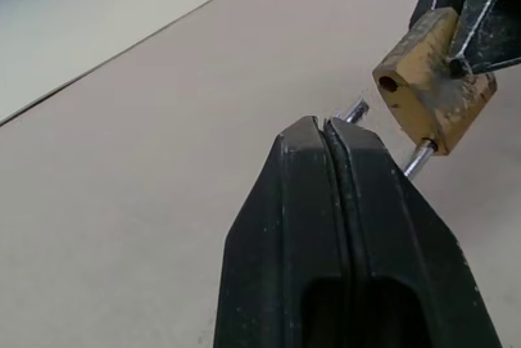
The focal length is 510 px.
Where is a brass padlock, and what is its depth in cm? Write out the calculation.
Location: (434, 84)
Endpoints: (398, 44), (476, 116)
Size in pixels = √((476 − 398)² + (116 − 44)²) = 106 px
True size ≈ 2.4 cm
Depth = focal length × true size / size in pixels = 510 × 2.4 / 106 = 11.5 cm
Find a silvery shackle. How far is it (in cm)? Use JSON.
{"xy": [418, 154], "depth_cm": 11.6}
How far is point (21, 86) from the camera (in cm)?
30.6
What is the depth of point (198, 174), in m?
0.243
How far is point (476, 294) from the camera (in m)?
0.060
